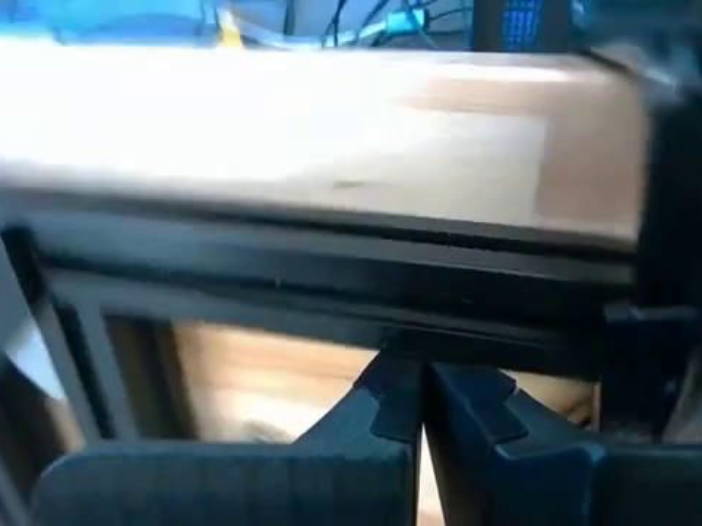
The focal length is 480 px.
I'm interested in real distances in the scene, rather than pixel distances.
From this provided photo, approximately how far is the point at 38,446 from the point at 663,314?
18.0cm

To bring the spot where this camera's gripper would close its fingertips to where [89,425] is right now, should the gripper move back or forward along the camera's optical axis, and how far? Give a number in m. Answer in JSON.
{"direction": "forward", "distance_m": 0.021}

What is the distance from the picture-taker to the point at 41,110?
0.361ft

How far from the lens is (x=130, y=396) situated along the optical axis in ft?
0.401

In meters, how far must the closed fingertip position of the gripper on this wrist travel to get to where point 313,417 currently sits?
0.041

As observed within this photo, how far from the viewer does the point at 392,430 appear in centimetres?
6.0

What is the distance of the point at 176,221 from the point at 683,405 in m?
0.098

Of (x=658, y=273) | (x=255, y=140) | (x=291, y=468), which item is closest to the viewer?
(x=291, y=468)

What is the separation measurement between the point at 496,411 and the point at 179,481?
4.5 cm

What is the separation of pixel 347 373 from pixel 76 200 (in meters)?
0.072

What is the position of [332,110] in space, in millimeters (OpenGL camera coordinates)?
(-3, 29, -92)

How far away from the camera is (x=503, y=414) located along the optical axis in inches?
2.51

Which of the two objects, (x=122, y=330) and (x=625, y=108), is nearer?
(x=625, y=108)

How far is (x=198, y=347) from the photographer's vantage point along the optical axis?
0.128m

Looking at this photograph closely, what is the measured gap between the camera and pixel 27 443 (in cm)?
15.5

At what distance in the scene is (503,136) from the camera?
0.274 feet

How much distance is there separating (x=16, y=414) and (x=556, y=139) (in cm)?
16.8

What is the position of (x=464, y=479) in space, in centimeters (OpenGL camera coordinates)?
(1.8, -3.4, -7.2)

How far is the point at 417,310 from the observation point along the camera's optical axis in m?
0.087

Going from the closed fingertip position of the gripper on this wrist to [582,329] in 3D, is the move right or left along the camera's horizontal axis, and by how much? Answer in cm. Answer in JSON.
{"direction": "right", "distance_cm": 2.2}

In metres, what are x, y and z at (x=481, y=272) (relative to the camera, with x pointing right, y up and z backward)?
(0.023, -0.002, -0.081)

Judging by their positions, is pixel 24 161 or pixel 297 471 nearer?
pixel 297 471

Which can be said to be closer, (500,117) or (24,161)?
(500,117)

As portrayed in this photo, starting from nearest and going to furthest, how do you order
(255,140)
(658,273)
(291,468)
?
(291,468)
(658,273)
(255,140)

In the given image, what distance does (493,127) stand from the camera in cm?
8.4

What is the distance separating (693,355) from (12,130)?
145 millimetres

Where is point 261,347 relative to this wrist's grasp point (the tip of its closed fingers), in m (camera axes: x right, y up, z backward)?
(-0.040, -0.001, -0.014)
